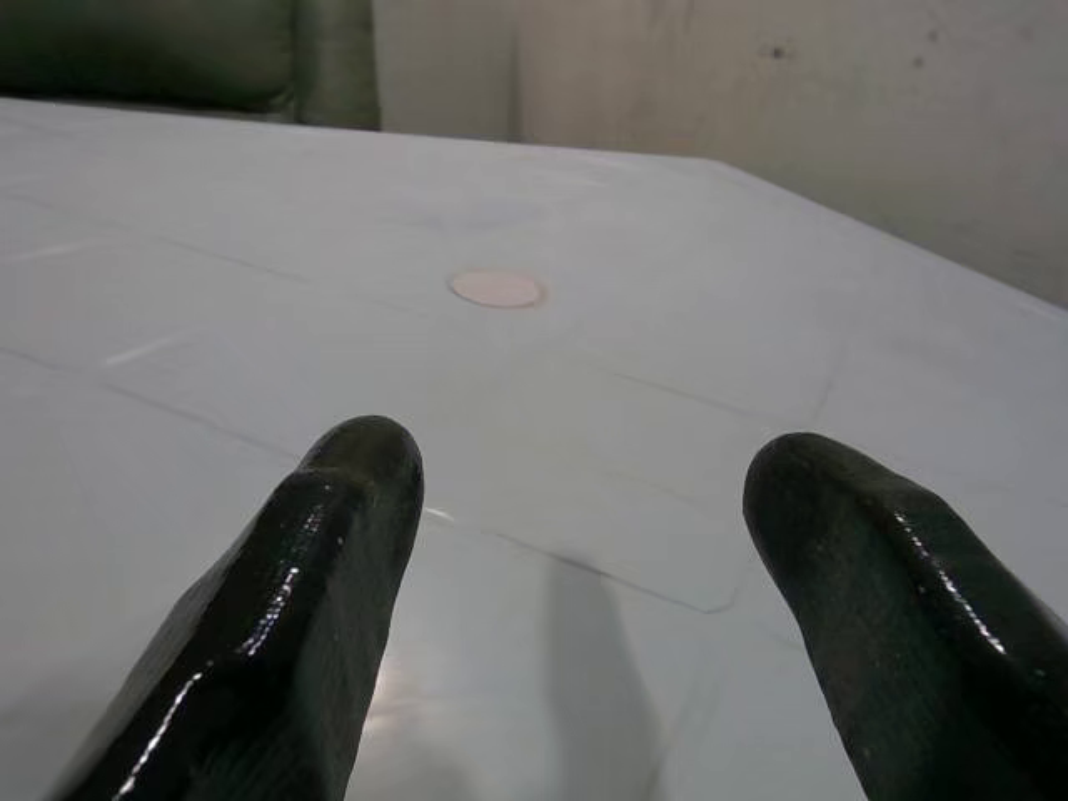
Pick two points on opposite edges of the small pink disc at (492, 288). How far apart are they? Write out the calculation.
Physical size ≈ 5.8 cm
Endpoints: (449, 288), (544, 288)
Size in the image = 544 - 449 = 95 px
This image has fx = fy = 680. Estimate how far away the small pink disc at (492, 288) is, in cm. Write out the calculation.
Depth = focal length · physical size / size in the image = 680 · 5.8 / 95 = 41.5 cm
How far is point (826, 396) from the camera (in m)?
0.343
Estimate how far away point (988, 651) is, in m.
0.059
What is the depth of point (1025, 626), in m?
0.060
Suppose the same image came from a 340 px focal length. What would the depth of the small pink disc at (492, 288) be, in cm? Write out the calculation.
Depth = focal length · physical size / size in the image = 340 · 5.8 / 95 = 20.8 cm
